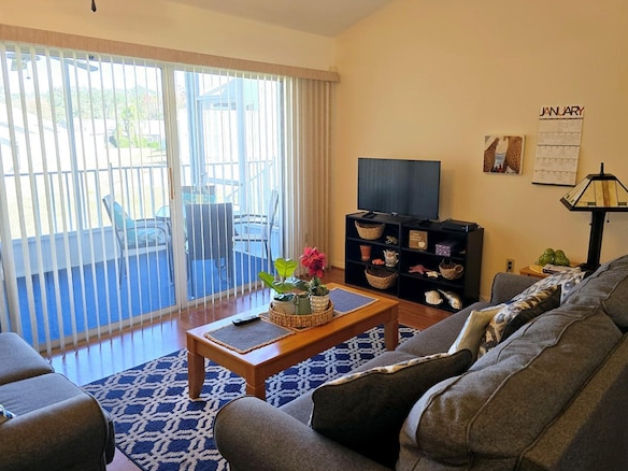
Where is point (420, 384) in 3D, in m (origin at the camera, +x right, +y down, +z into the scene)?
(0.29, 0.40, 1.31)

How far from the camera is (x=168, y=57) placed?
3532mm

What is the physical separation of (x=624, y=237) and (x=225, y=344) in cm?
295

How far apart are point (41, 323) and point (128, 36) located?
2.11m

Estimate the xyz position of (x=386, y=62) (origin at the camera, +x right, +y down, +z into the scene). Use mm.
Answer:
(686, -1630, 4532)

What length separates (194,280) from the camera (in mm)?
4141

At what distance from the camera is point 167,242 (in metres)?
3.87

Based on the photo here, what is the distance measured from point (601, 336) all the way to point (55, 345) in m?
3.27

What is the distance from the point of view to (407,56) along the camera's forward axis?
4.38 metres

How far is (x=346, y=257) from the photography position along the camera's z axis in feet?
15.6

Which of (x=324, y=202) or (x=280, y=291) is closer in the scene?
(x=280, y=291)

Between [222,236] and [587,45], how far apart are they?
3.19 metres

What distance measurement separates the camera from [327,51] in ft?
15.9

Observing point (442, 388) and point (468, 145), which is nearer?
point (442, 388)

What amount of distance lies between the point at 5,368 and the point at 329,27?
3863 mm

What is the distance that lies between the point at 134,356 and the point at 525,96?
345cm

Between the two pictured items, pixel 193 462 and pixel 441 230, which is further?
pixel 441 230

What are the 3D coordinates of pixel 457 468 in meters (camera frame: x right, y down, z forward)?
(0.30, 0.49, 1.02)

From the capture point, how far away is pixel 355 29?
4.69 metres

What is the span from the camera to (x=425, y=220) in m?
4.30

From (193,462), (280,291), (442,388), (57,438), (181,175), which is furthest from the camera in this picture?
(181,175)

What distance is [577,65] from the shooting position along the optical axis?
11.4 ft

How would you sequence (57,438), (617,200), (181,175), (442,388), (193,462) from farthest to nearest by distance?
(181,175)
(617,200)
(193,462)
(57,438)
(442,388)
